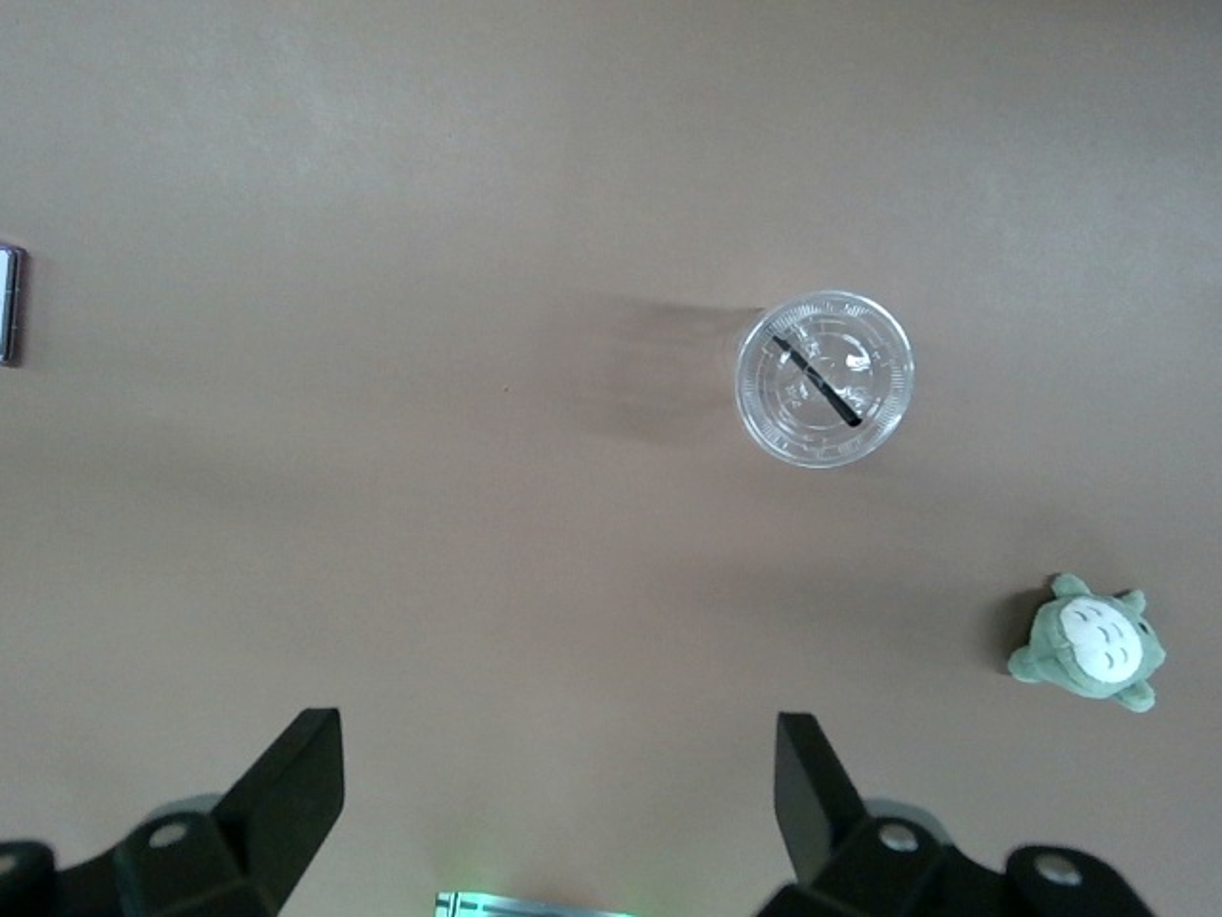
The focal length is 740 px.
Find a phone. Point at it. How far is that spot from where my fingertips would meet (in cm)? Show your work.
Where the fingertips would meet: at (567, 730), depth ≈ 16.4 cm
Phone: at (10, 302), depth ≈ 52.7 cm
Forward = object depth - fingertip depth = 52.7 - 16.4 = 36.3 cm
Right of the fingertips ≈ -42.6 cm
Down from the fingertips ≈ -17.4 cm
Straight-line distance = sqrt(forward^2 + right^2 + down^2) = sqrt(36.3^2 + (-42.6)^2 + (-17.4)^2) = 58.6 cm
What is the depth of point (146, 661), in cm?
60.7
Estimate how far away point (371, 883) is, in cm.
66.5
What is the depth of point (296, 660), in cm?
60.7
